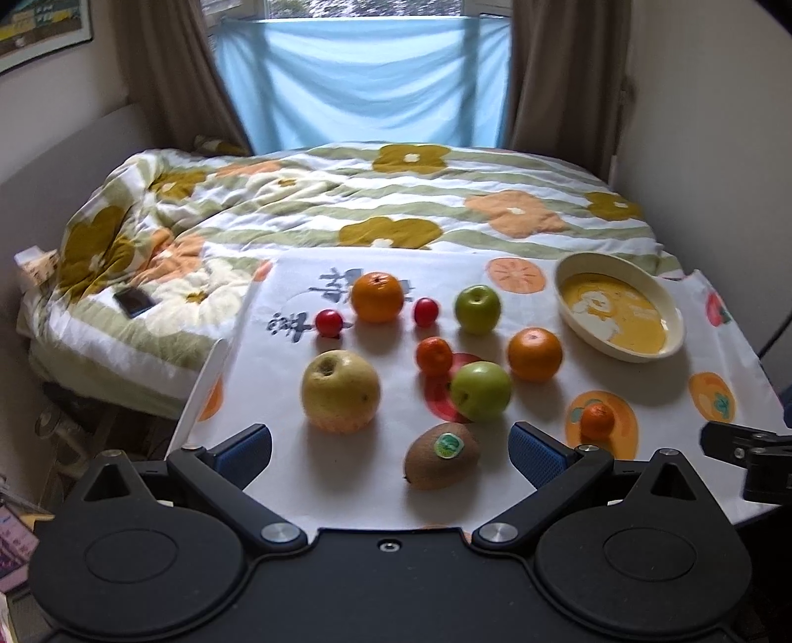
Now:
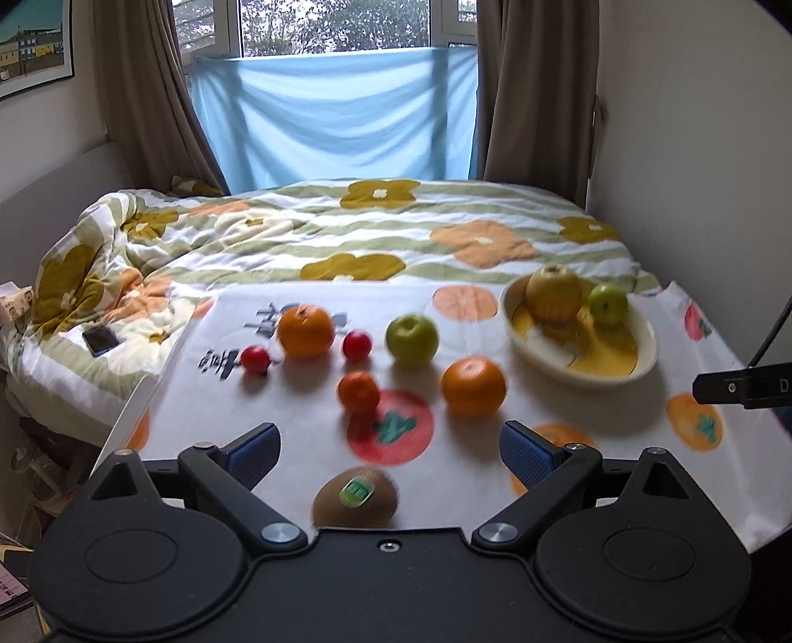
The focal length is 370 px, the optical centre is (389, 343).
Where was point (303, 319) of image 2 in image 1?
[378, 286]
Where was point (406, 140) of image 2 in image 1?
[435, 106]
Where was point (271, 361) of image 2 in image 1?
[344, 325]
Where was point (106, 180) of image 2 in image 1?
[127, 140]
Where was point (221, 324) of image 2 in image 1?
[284, 287]
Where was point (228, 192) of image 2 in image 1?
[253, 151]
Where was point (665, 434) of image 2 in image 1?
[687, 407]
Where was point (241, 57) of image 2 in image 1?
[268, 19]
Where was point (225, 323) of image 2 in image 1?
[289, 286]
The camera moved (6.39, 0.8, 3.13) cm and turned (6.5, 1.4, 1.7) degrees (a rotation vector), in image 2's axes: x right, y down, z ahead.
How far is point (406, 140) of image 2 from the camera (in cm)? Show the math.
Same point in image 1: (435, 106)
Lens distortion: too large to triangulate
Estimated depth ~ 150.0 cm
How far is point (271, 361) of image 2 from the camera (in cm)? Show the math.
Same point in image 1: (344, 325)
Lens distortion: small
Without the rotation = (344, 325) rotated by (-6.5, -1.4, -1.7) degrees = (335, 369)
Disparity in x = 335 - 271 = 64 px
Pixels from centre = 335 - 389 = -54 px
Depth = (focal length * move right - pixels from centre * move ahead) / disparity = (370 * 6.39 - (-54) * 3.13) / 64 = (2364.3 - (-169.02)) / 64 = 2533.32 / 64 = 39.6 cm
